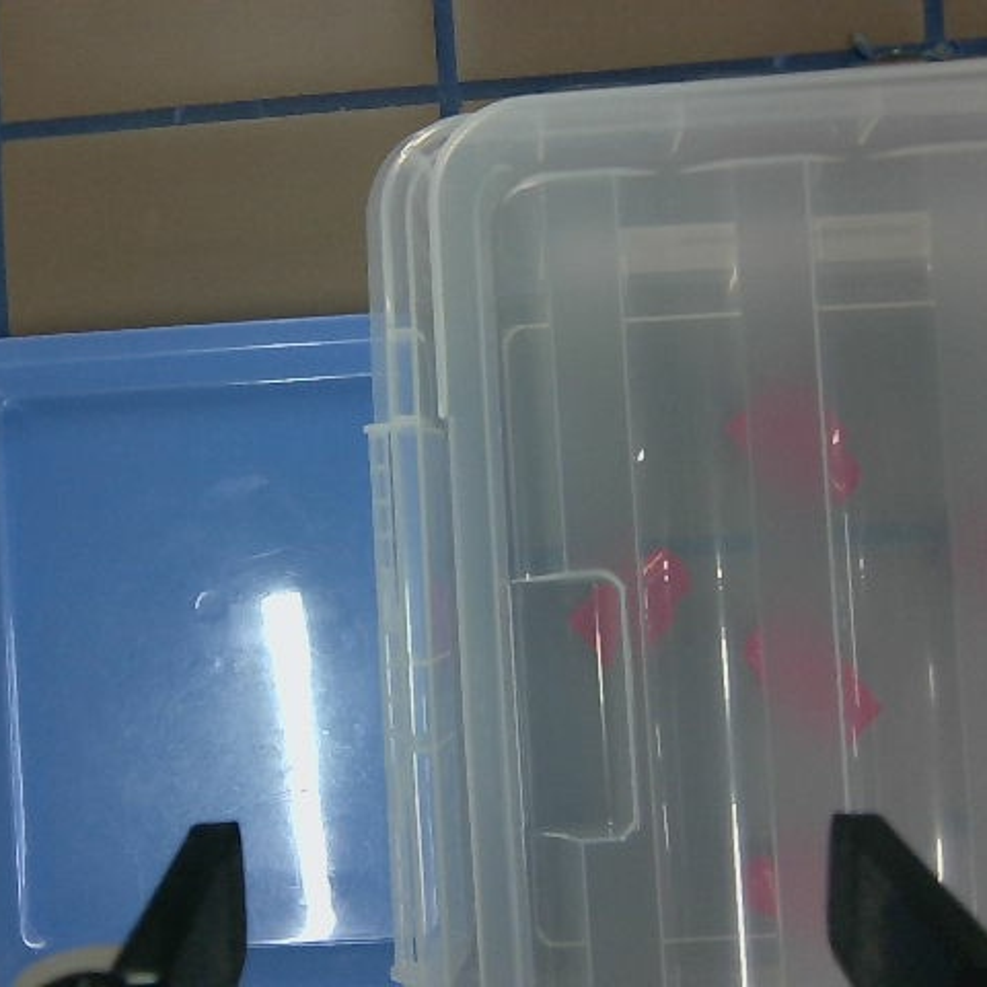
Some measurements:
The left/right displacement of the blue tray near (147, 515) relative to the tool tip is 17.2 cm left.
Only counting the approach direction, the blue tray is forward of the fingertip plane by 32.8 cm.
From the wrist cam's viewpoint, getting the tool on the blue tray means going up.
